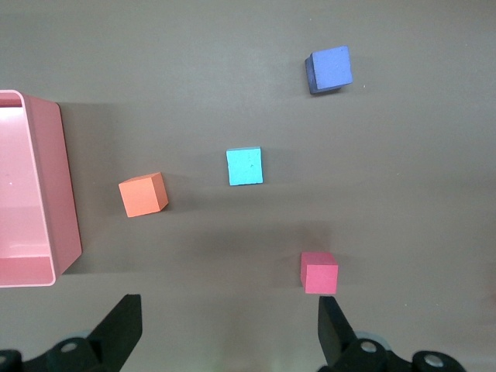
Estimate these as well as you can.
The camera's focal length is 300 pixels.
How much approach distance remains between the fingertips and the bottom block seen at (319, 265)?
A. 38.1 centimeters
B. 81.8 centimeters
A. 38.1 centimeters
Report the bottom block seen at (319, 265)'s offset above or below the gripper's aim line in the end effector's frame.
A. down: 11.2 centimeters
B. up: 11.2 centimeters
A. down: 11.2 centimeters
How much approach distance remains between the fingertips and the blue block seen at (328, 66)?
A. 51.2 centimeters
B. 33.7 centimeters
B. 33.7 centimeters
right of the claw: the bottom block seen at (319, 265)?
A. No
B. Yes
B. Yes
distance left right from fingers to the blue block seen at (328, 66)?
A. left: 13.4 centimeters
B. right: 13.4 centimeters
B. right: 13.4 centimeters
